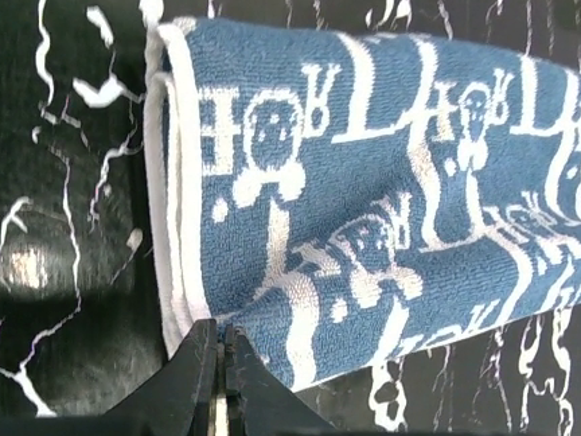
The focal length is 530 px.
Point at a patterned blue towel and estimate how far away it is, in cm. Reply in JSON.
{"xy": [366, 201], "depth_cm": 20.0}
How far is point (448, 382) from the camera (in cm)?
27.8
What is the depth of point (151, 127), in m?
0.168
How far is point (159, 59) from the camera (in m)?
0.159
